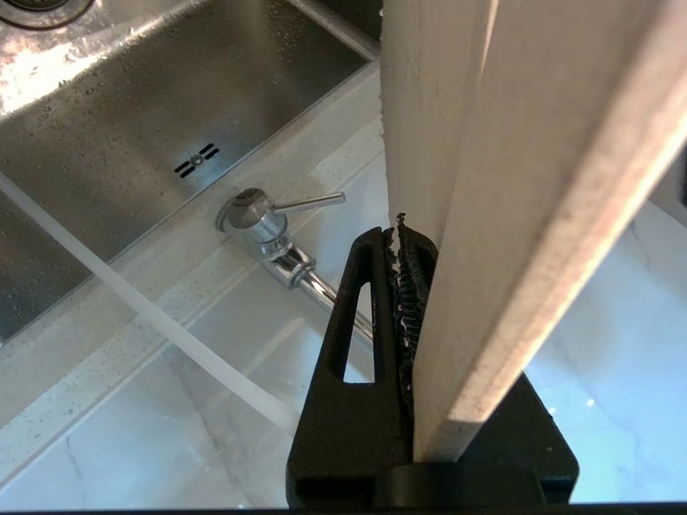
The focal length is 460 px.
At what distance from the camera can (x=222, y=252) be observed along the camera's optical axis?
53.7 cm

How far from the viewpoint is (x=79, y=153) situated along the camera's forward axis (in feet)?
1.548

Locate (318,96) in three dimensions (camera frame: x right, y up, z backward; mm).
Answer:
(-29, 184, -528)

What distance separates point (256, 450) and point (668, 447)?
1.488ft

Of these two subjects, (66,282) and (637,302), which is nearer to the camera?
(66,282)

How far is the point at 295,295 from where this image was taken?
53.4 centimetres

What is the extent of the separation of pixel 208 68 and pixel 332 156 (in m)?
0.179

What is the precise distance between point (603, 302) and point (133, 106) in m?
0.596

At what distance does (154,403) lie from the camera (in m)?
0.482

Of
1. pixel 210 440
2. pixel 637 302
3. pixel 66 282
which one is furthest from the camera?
pixel 637 302

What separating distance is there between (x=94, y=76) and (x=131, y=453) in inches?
15.73

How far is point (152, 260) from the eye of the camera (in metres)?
0.457

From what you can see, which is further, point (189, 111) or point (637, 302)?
point (637, 302)

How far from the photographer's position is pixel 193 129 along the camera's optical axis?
1.628 feet

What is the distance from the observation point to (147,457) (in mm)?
463

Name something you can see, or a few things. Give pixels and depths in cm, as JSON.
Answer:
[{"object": "steel sink", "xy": [110, 121], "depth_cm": 48.8}]

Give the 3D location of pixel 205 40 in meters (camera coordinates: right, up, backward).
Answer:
(-0.161, 0.253, -0.539)

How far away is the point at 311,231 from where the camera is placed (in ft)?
1.851
